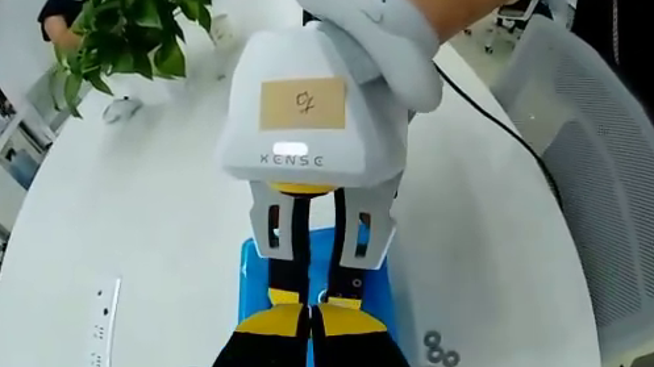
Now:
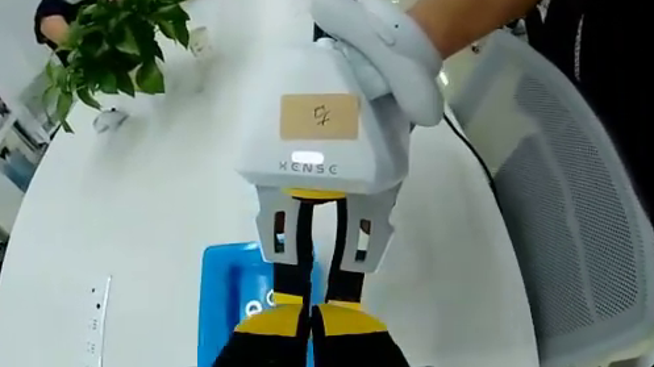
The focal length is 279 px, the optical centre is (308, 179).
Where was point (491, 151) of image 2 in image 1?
[536, 139]
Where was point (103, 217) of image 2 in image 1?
[112, 211]
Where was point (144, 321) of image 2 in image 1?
[160, 329]
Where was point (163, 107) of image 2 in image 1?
[182, 95]
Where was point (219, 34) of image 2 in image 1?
[237, 26]
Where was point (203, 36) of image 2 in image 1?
[223, 23]
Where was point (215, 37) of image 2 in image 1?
[236, 24]
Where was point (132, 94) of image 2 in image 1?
[149, 77]
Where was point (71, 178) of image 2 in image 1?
[78, 171]
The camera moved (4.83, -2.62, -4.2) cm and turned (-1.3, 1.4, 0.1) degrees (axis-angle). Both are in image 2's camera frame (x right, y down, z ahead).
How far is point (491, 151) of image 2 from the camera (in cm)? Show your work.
In image 1: (536, 139)
Lens distortion: too large to triangulate
Estimated depth ≈ 39.8 cm
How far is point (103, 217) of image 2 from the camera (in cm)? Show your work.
In image 1: (112, 211)
Lens distortion: too large to triangulate
Estimated depth ≈ 41.2 cm
